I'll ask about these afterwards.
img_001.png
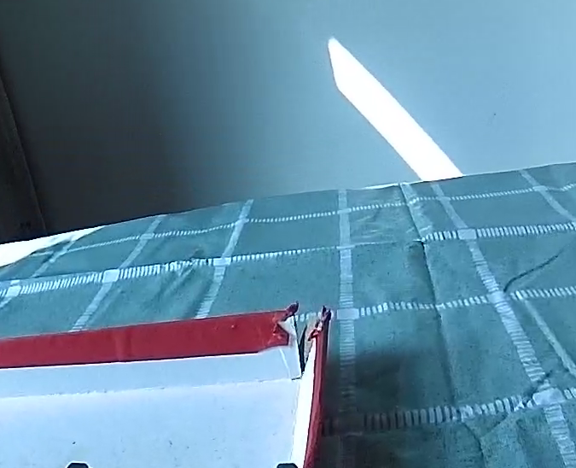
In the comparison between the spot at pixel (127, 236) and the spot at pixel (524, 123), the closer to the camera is the spot at pixel (127, 236).
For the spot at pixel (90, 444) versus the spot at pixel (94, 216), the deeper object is the spot at pixel (94, 216).
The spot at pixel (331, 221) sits 54 cm from the camera.
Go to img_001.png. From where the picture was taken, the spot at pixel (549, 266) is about 38 cm away.
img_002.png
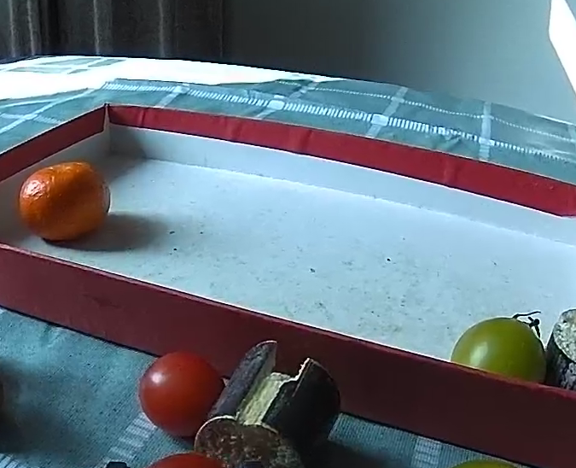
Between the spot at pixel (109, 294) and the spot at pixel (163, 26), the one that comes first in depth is the spot at pixel (109, 294).
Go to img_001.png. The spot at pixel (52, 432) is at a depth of 28 cm.
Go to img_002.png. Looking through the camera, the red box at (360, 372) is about 19 cm away.
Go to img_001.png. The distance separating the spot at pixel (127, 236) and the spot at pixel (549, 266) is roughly 38 cm.
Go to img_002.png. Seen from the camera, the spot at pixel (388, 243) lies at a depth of 32 cm.
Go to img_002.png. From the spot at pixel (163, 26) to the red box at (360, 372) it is 122 cm.
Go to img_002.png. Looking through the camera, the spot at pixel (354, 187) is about 37 cm away.
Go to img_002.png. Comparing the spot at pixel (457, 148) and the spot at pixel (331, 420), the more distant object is the spot at pixel (457, 148).
